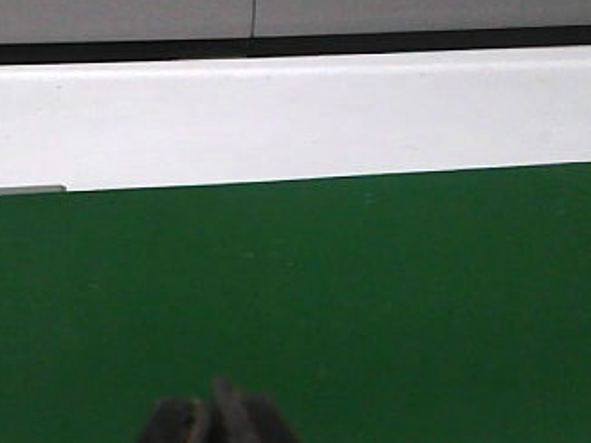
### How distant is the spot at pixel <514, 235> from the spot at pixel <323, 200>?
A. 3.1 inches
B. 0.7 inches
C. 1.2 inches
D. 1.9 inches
A

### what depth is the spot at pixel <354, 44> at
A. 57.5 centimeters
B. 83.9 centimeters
A

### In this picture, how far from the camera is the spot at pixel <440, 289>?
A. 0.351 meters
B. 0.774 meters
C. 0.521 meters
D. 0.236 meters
A

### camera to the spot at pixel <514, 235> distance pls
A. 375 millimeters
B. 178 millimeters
A

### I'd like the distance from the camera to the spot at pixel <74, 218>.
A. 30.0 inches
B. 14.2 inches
B

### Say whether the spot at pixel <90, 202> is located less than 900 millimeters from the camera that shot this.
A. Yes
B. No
A

